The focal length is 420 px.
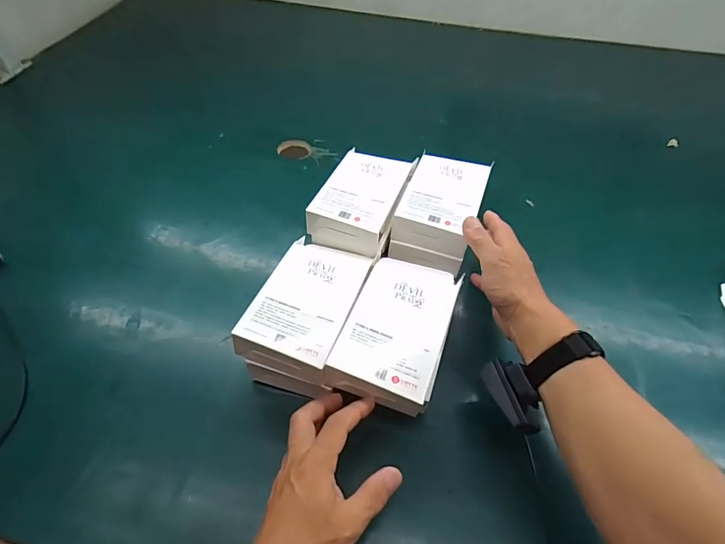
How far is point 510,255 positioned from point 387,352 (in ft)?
0.544

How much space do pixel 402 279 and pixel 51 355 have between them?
413 mm

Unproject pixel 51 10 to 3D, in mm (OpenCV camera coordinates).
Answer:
(-677, -568, 921)

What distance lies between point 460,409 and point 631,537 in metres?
0.177

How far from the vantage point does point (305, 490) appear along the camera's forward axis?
32.8cm

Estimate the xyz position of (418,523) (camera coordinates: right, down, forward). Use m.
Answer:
(0.051, 0.230, 0.387)

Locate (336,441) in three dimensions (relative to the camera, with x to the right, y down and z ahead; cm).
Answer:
(-2.2, 14.3, 35.9)

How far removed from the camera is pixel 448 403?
444 mm

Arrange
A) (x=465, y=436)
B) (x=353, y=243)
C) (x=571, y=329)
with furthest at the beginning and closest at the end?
(x=353, y=243)
(x=465, y=436)
(x=571, y=329)

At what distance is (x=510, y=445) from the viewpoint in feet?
1.376

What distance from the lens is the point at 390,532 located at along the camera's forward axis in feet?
1.245

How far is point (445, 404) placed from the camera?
447 millimetres

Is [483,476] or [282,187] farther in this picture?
[282,187]

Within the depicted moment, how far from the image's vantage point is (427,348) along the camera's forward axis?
0.402m

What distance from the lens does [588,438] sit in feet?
1.067

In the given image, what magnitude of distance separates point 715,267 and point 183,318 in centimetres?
81.7

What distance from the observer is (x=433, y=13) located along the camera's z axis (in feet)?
3.503

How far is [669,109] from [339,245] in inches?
27.15

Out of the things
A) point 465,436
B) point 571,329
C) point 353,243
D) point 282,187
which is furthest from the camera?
point 282,187

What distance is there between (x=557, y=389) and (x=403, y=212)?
10.42 inches

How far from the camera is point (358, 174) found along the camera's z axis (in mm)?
564

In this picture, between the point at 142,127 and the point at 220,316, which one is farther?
the point at 142,127

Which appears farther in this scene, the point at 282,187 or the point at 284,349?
the point at 282,187
